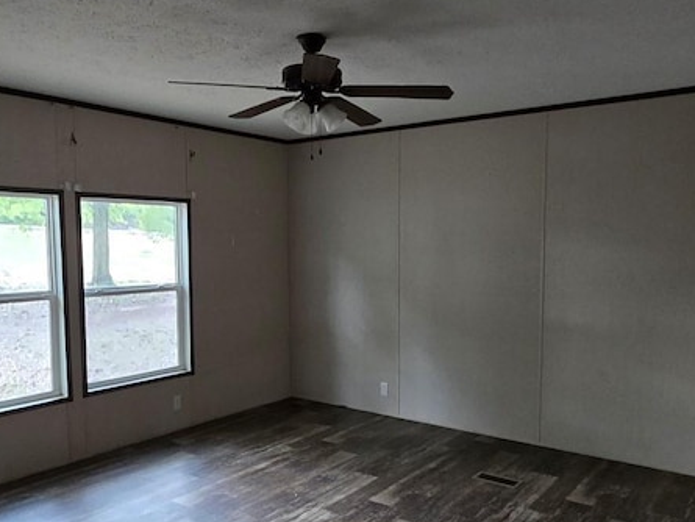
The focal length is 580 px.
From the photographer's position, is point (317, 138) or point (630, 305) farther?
point (317, 138)

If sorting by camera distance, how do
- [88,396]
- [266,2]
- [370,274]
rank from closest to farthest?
1. [266,2]
2. [88,396]
3. [370,274]

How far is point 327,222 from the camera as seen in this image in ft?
19.2

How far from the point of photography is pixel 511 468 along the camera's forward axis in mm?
4148

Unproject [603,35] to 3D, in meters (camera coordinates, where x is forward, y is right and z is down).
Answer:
(2.89, 1.27, -1.11)

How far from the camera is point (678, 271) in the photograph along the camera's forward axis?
3.96 meters

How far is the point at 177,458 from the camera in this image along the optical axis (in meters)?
4.39

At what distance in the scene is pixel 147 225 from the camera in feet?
16.1

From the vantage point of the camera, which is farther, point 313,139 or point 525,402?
point 313,139

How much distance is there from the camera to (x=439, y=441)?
4733 mm

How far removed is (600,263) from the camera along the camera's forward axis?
4292 mm

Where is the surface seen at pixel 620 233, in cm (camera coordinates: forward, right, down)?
(419, 199, -20)

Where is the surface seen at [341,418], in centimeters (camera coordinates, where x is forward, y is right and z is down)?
(543, -6, 148)

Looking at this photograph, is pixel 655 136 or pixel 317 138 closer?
pixel 655 136

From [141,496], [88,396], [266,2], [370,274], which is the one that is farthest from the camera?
[370,274]

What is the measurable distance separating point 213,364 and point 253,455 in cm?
119

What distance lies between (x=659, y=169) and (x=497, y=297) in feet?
4.99

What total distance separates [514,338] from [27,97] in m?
3.99

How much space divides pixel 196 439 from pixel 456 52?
3.61 m

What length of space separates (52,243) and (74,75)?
125 centimetres

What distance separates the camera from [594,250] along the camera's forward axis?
432 centimetres

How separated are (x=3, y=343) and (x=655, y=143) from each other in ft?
15.4

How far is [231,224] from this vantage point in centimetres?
553
